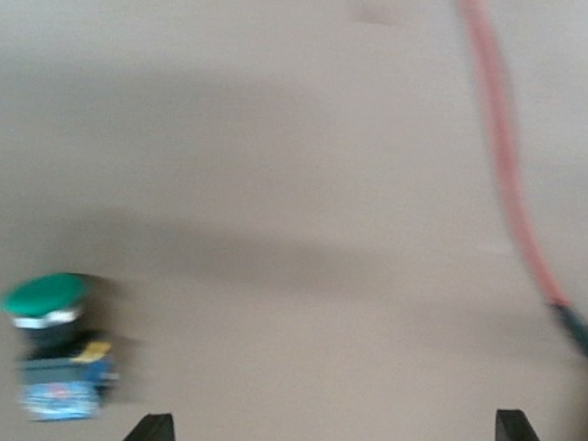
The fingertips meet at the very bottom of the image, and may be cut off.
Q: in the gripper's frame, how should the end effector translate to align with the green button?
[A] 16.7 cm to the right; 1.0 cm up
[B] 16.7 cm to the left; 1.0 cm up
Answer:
B
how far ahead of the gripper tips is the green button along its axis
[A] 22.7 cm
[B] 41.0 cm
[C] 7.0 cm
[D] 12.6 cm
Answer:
D
